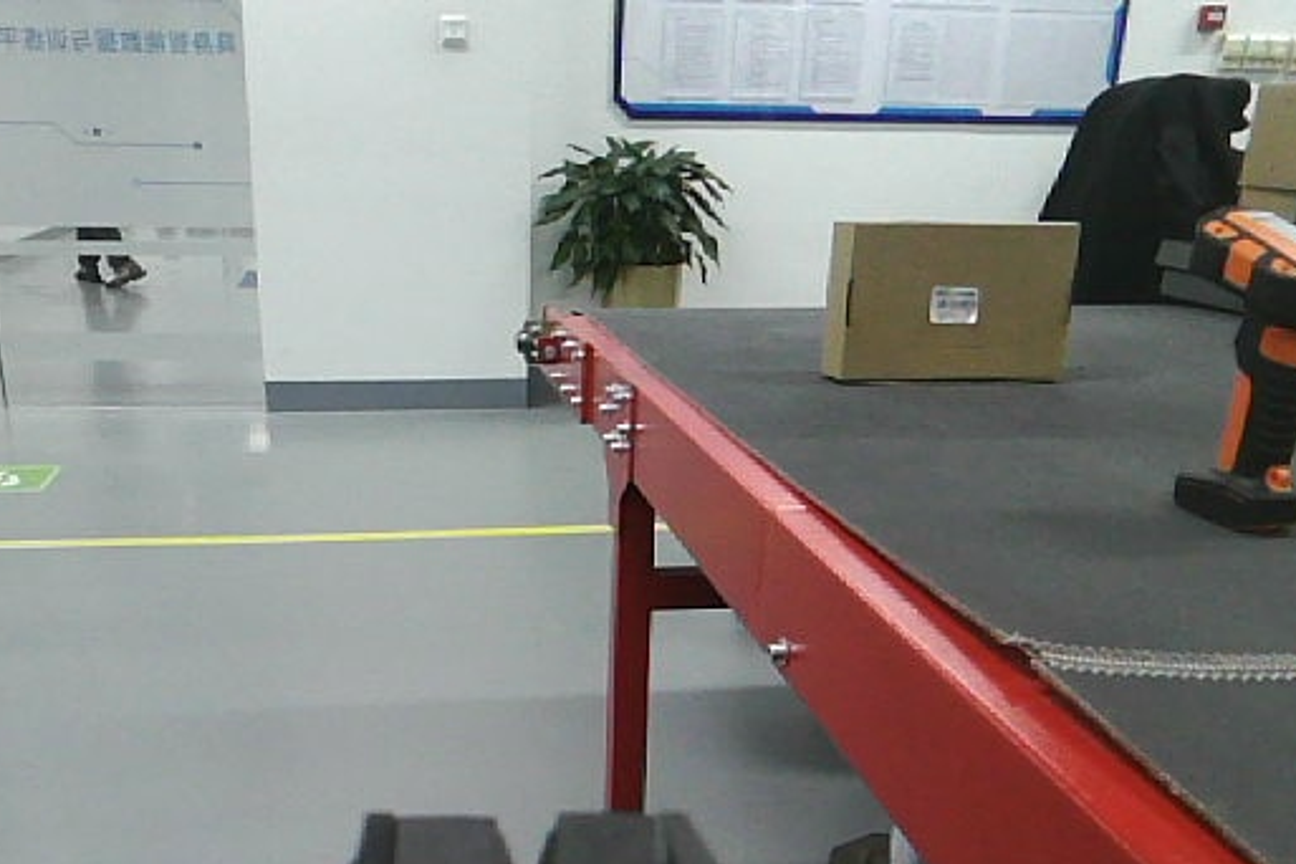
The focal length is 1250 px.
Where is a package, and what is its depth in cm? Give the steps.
Location: (933, 301)
Edge pixels: (829, 301), (1069, 301)
Apparent size = 1069 - 829 = 240 px
Physical size ≈ 23.9 cm
Distance from the camera = focal length × physical size / apparent size = 1250 × 23.9 / 240 = 124.5 cm
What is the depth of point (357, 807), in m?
1.863
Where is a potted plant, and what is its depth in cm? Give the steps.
Location: (635, 203)
Edge pixels: (540, 212), (708, 231)
Apparent size = √((708 - 540)² + (231 - 212)²) = 169 px
Physical size ≈ 55.6 cm
Distance from the camera = focal length × physical size / apparent size = 1250 × 55.6 / 169 = 411.2 cm
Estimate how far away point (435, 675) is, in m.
2.280
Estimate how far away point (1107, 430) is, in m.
1.025
